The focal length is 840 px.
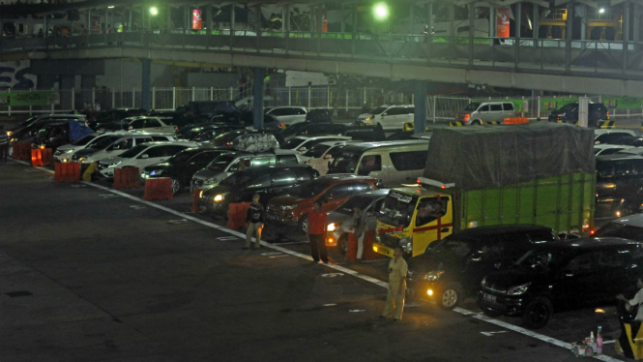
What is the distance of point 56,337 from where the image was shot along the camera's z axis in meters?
12.7

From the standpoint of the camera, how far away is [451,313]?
1453 centimetres

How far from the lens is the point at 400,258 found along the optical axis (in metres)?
14.0

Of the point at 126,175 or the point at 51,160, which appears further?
the point at 51,160

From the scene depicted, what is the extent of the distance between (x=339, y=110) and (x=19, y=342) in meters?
53.0

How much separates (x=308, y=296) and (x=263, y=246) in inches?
199

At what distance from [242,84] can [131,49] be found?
16.0m

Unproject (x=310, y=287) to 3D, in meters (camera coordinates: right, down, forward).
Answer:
(-0.20, 2.05, 16.17)

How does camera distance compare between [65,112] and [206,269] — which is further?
[65,112]

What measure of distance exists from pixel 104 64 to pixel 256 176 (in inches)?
1849

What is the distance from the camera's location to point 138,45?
174 ft

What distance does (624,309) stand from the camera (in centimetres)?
1251

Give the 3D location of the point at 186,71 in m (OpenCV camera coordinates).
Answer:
(-11.46, -9.29, 71.44)

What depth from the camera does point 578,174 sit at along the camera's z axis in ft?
65.7

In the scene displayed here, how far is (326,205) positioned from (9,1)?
64688 millimetres

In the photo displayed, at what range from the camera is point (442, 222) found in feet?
57.5

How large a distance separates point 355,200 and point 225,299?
5.80 meters

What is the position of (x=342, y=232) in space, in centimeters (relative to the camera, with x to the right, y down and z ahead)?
(49, 119, 1948)

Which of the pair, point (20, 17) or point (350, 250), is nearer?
point (350, 250)

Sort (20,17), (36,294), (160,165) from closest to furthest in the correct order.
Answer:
(36,294)
(160,165)
(20,17)

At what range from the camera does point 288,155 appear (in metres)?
27.9

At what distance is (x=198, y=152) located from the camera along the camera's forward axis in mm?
28938

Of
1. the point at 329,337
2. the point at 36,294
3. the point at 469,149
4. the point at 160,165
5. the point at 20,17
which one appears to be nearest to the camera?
the point at 329,337
